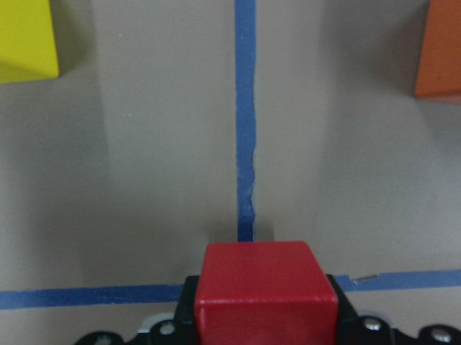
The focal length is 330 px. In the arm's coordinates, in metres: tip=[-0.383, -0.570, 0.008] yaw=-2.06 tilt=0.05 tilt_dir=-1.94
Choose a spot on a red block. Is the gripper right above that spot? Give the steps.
Red block: pixel (266, 294)
Going straight down, the gripper lands at: (258, 293)
Error right in the image ≈ 0.000 m
Error up in the image ≈ 0.018 m
Image right, in the arm's axes = (cos(yaw), sin(yaw)) = (cos(-2.06), sin(-2.06)) = (-0.470, -0.883)
Image up, in the arm's axes = (-sin(yaw), cos(yaw)) = (0.883, -0.470)
Move = error right × image right + error up × image up = 0.000 × (-0.470, -0.883) + 0.018 × (0.883, -0.470) = (0.016, -0.008) m
Target = tip + move = (-0.383, -0.570) + (0.016, -0.008) = (-0.367, -0.578) m
Distance to move = √(0.016² + (-0.008)²) = 0.018 m
Lined up (within 0.02 m)? 0.018 < 0.02, so yes
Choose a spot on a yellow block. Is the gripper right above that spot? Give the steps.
Yellow block: pixel (27, 47)
Going straight down, the gripper lands at: (258, 293)
Error right in the image ≈ -0.088 m
Error up in the image ≈ 0.110 m
Image right, in the arm's axes = (cos(yaw), sin(yaw)) = (cos(-2.06), sin(-2.06)) = (-0.470, -0.883)
Image up, in the arm's axes = (-sin(yaw), cos(yaw)) = (0.883, -0.470)
Move = error right × image right + error up × image up = -0.088 × (-0.470, -0.883) + 0.110 × (0.883, -0.470) = (0.138, 0.026) m
Target = tip + move = (-0.383, -0.570) + (0.138, 0.026) = (-0.245, -0.544) m
Distance to move = √(0.138² + 0.026²) = 0.140 m
Lined up (within 0.02 m)? 0.140 ≥ 0.02, so no
